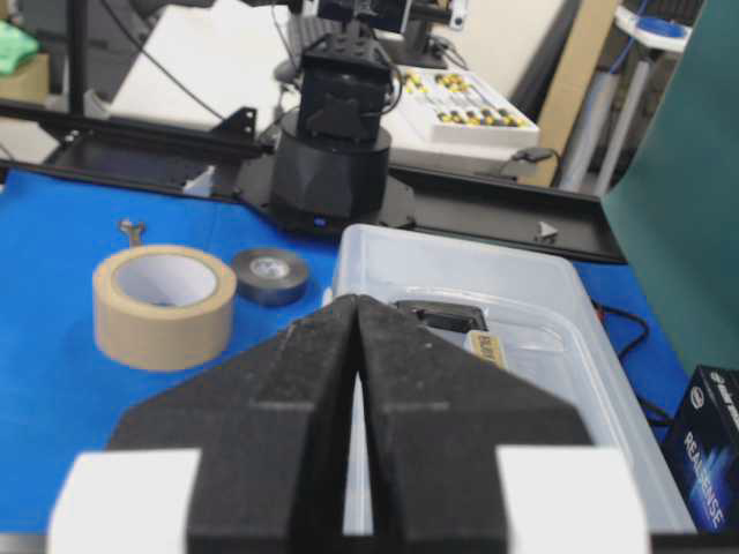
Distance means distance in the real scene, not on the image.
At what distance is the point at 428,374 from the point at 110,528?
0.045 meters

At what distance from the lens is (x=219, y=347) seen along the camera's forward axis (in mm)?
577

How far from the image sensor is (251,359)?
0.111 m

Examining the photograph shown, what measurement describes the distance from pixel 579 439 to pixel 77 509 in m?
0.054

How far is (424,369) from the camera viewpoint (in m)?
0.106

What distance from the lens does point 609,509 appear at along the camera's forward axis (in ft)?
0.255

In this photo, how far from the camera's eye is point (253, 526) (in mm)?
77

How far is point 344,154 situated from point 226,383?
63.2cm

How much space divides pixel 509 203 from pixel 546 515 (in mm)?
890

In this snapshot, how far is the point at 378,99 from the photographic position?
0.686m

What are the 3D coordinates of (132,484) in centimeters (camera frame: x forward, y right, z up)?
(7.9, -2.4, -2.1)

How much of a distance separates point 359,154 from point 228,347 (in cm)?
24.2

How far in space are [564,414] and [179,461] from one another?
4.3 centimetres

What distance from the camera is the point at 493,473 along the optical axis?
7.8 cm

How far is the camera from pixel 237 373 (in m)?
0.104

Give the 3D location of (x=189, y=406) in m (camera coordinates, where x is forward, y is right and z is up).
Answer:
(0.091, -0.021, -0.014)

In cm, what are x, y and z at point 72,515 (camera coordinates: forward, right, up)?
(7.8, -3.0, -2.4)

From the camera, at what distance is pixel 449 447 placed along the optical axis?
81 millimetres
